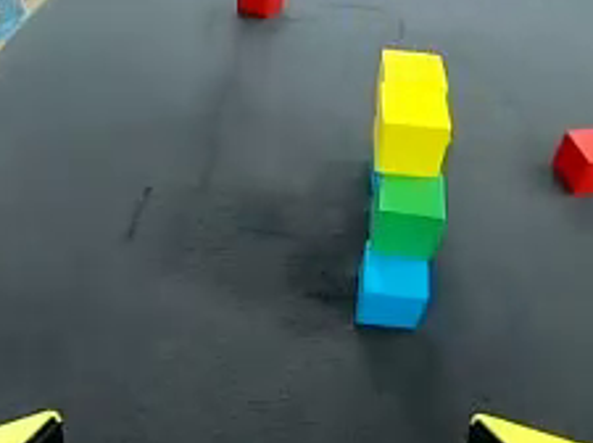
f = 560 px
**Verify: width of the yellow cube at column 415, row 127 > 1 centimetre? Reply YES or NO.**
YES

**Who's closer to the camera, the red cube at column 586, row 162 or the yellow cube at column 415, row 127?**
The yellow cube

**What would you say the width of the blue cube at column 391, row 280 is? Say it as you would aloud.**
Three centimetres

